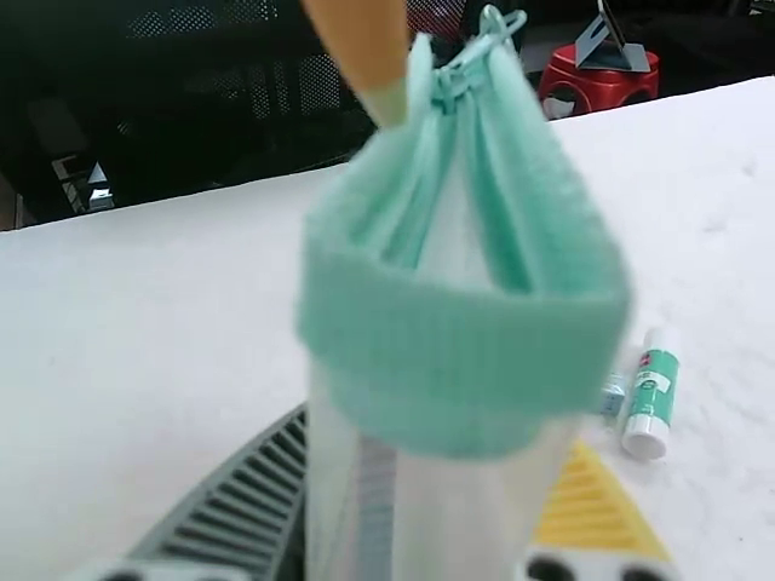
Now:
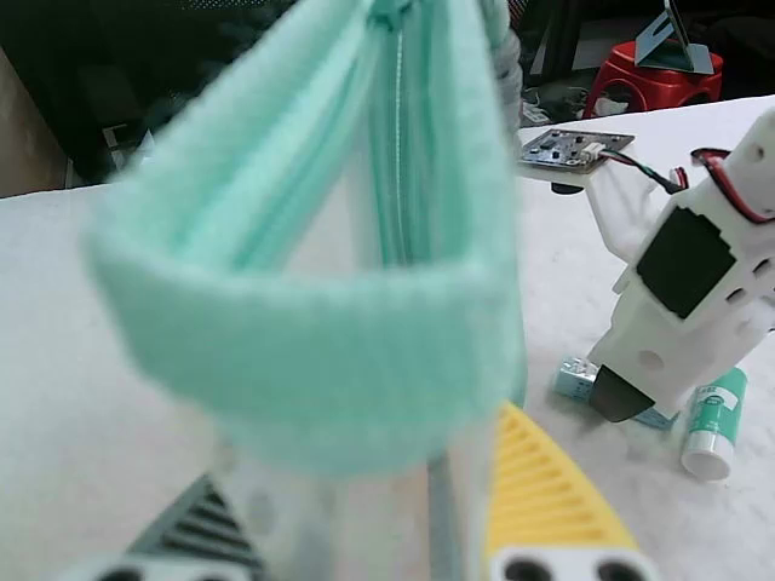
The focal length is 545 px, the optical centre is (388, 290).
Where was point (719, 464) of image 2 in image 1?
[656, 443]
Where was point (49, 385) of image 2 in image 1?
[13, 425]
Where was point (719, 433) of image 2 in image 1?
[655, 415]
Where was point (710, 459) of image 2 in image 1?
[647, 440]
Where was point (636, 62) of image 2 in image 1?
[577, 64]
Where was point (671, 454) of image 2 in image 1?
[614, 437]
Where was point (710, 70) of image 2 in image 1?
[647, 68]
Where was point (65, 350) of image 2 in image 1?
[28, 389]
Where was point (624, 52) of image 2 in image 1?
[565, 55]
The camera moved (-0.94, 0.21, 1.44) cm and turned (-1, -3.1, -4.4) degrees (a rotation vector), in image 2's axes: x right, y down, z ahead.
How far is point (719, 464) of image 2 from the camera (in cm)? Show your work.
Same point in image 1: (656, 443)
Lens distortion: small
With the camera's turn undone = (656, 443) rotated by (1, 3.1, 4.4) degrees = (679, 459)
Shift in x = 679 - 719 = -40 px
Pixels from centre = 679 - 388 = 291 px
Depth = (focal length * move right - pixels from centre * move ahead) / shift = (545 * (-0.94) - 291 * 1.44) / (-40) = (-512.3 - 419.04) / (-40) = -931.34 / (-40) = 23.3 cm
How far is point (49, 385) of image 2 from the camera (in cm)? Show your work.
Same point in image 1: (13, 425)
Lens distortion: small
With the camera's turn undone = (13, 425) rotated by (1, 3.1, 4.4) degrees = (48, 384)
Shift in x = 48 - 49 = -1 px, too small to triangulate
Estimated depth ≈ 28.5 cm
